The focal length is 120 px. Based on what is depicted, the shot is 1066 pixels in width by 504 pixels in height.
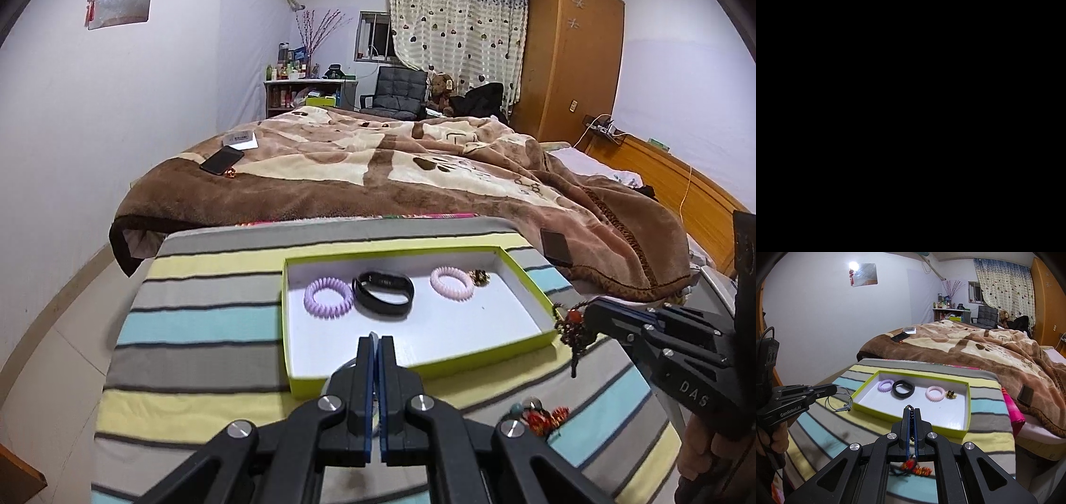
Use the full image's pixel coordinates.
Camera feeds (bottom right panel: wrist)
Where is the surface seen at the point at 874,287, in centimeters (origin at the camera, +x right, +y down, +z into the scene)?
(-51.0, -134.9, 123.7)

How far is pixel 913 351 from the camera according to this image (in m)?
0.705

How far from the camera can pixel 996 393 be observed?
0.917 feet

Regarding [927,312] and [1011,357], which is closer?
[1011,357]

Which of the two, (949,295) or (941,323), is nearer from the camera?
(941,323)

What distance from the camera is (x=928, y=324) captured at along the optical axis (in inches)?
47.39

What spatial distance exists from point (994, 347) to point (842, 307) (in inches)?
65.84

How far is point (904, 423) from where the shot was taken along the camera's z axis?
0.093 meters

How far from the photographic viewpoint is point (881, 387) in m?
0.357

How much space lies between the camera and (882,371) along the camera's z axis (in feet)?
1.239

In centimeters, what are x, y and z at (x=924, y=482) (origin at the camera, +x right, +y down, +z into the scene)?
(2.4, 16.1, 14.1)

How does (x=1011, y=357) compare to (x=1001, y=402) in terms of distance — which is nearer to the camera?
(x=1001, y=402)

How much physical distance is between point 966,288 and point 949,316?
2.995ft

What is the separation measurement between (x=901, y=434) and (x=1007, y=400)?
1.431 ft

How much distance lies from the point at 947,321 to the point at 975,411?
59.68 inches

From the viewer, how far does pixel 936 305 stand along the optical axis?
219.4 centimetres

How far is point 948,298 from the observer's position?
85.29 inches
